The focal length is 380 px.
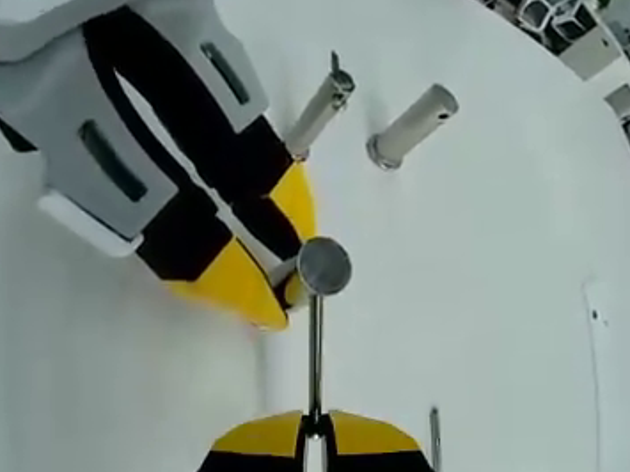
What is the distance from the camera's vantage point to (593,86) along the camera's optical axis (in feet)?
7.58

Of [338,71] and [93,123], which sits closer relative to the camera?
[93,123]

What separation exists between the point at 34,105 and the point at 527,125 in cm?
44.3

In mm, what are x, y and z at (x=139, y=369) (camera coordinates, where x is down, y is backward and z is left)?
(57, -140, 74)

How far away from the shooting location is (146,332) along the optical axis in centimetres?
14.7

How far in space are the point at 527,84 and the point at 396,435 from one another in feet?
1.64

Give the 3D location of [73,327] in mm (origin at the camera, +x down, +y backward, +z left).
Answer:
(39, -133, 103)

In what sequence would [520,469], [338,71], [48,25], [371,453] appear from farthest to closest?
[520,469], [338,71], [371,453], [48,25]

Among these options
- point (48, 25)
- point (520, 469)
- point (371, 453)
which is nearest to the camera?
point (48, 25)

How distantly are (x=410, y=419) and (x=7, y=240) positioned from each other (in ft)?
0.74

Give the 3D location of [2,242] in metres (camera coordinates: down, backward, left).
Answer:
(0.002, -0.128, 0.142)

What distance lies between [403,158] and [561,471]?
0.30 metres

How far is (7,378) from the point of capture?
11.1 centimetres

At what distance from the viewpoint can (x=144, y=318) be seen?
0.15 m

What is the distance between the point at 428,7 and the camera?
36.9 cm

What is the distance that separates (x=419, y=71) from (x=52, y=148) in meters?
0.30

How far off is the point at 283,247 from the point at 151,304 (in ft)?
0.21

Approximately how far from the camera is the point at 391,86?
0.27m

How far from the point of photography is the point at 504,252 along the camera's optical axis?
0.871 ft

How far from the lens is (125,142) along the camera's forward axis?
0.292 ft

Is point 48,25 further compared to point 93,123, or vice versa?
point 93,123

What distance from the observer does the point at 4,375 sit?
0.11 m

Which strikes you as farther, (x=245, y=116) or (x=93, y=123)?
(x=245, y=116)
